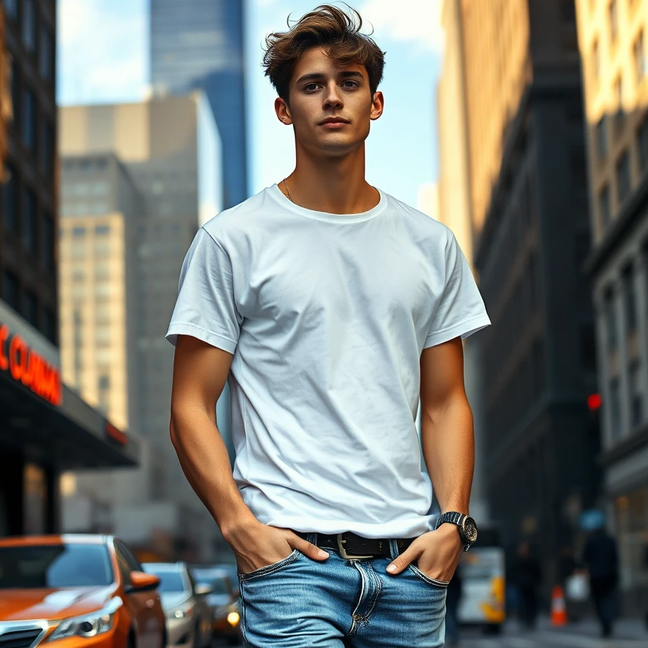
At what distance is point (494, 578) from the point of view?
1332 inches

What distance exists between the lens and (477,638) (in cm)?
2914

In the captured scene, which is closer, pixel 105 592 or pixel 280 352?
pixel 280 352

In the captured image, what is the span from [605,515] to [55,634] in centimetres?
4351

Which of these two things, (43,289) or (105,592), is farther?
(43,289)

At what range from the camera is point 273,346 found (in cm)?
305

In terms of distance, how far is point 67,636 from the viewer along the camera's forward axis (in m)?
9.84

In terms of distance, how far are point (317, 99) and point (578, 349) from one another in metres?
56.5

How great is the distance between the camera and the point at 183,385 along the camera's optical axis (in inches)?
120

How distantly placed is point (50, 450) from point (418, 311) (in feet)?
131

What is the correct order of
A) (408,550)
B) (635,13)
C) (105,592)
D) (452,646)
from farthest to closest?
(635,13)
(452,646)
(105,592)
(408,550)

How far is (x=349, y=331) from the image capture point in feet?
10.1

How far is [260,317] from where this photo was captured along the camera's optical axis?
308cm

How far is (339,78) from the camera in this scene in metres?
3.18

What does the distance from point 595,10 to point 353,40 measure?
159 ft

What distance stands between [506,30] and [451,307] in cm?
7265

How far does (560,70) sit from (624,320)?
19921 millimetres

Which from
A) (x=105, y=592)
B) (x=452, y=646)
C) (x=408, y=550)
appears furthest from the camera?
(x=452, y=646)

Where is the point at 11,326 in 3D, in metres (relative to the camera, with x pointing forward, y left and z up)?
(33.58, 7.72, -0.06)

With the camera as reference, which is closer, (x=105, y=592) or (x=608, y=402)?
(x=105, y=592)

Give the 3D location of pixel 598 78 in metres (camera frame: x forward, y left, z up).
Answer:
(49.10, -9.93, 8.88)

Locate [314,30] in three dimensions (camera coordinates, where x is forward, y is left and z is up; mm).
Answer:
(3168, 23, 684)

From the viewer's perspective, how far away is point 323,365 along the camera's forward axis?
3.01 m
